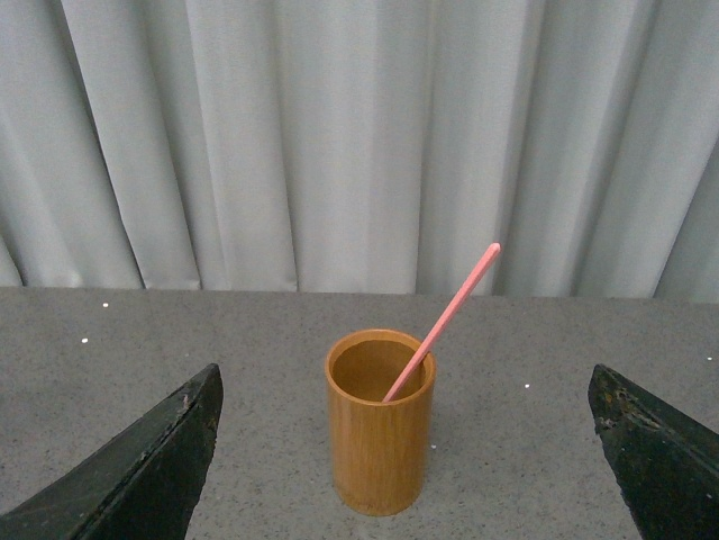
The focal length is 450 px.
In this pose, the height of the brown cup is 126 millimeters.
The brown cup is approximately 74 millimeters in width.
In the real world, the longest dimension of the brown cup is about 148 millimeters.
